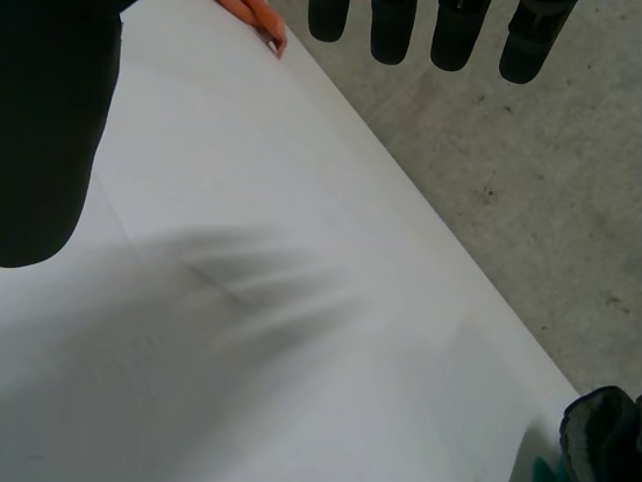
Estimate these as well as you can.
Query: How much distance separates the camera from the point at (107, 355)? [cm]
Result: Somewhere near 17.0cm.
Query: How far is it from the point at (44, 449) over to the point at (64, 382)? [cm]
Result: They're about 2.2cm apart.
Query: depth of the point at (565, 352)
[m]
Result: Its depth is about 0.618m.
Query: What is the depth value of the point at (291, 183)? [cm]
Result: Roughly 38.0cm.
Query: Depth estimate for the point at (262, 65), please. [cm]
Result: About 52.5cm.
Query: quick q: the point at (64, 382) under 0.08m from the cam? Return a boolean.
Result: False
